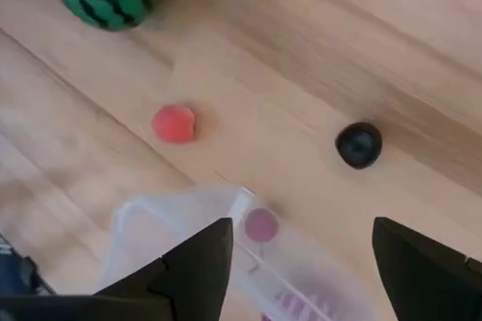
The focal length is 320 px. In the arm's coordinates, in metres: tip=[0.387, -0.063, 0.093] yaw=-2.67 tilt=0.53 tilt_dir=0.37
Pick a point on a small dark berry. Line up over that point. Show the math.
Small dark berry: at (358, 145)
Going straight down, the gripper lands at: (379, 165)
Gap right in the picture ≈ -0.008 m
Gap up in the picture ≈ 0.014 m
Picture right, in the arm's axes = (cos(yaw), sin(yaw)) = (cos(-2.67), sin(-2.67)) = (-0.891, -0.454)
Picture up, in the arm's axes = (-sin(yaw), cos(yaw)) = (0.454, -0.891)
Move = gap right × picture right + gap up × picture up = -0.008 × (-0.891, -0.454) + 0.014 × (0.454, -0.891) = (0.013, -0.009) m
New position = tip + move = (0.387, -0.063) + (0.013, -0.009) = (0.400, -0.072) m
Length of the move = √(0.013² + (-0.009)²) = 0.016 m
Lined up already (within 0.02 m)? 0.016 < 0.02, so yes
